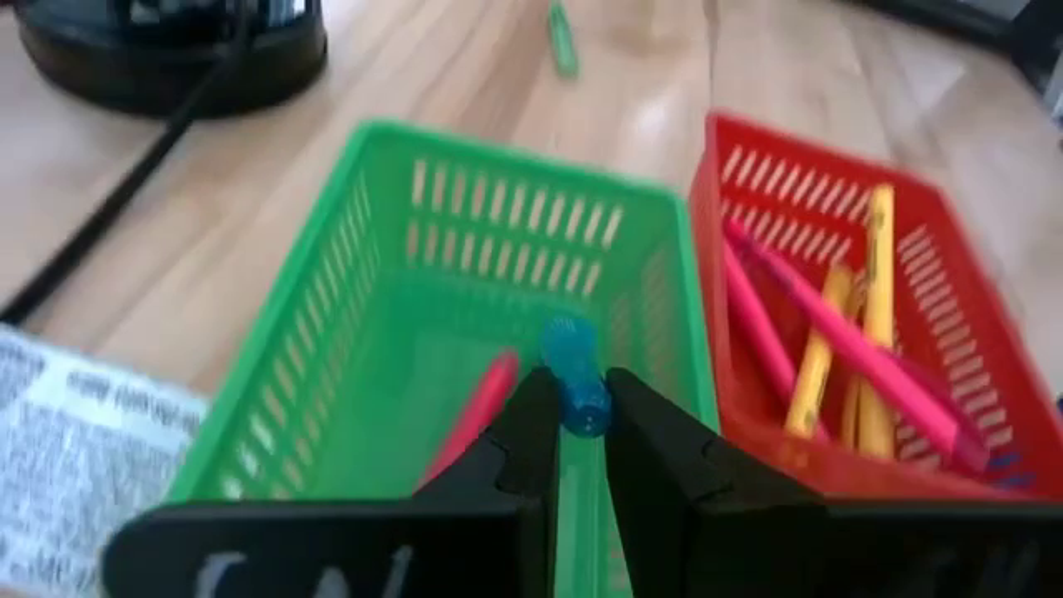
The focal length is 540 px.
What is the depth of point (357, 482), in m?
0.16
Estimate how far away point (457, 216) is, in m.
0.20
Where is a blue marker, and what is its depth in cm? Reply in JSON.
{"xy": [570, 351], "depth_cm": 11.4}
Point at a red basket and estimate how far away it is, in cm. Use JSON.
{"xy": [773, 183], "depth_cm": 24.4}
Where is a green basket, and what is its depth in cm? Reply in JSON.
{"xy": [470, 238], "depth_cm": 20.2}
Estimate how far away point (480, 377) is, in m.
0.19
